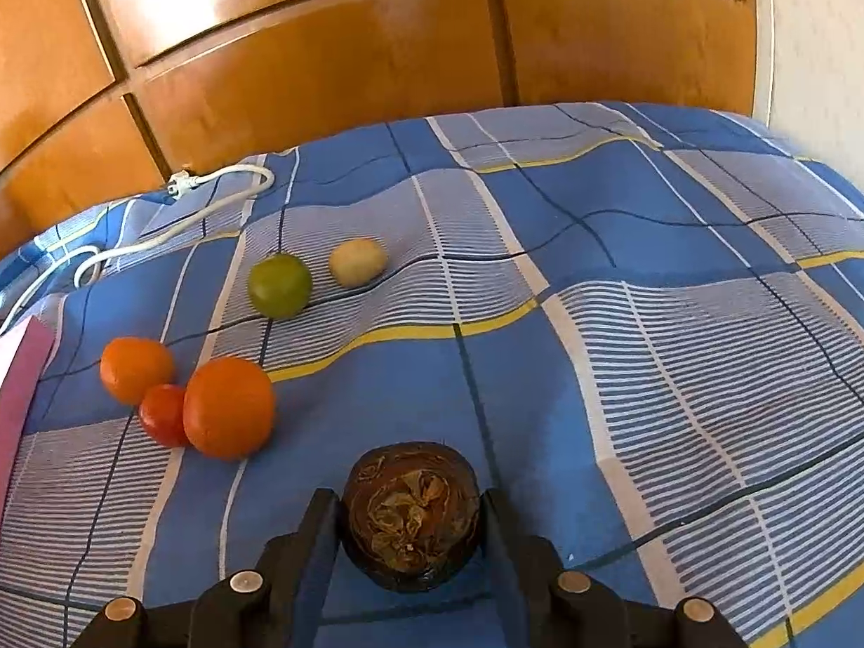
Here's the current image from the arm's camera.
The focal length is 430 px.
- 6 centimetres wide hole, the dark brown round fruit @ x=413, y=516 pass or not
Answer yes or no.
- Yes.
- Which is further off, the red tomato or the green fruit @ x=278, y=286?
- The green fruit.
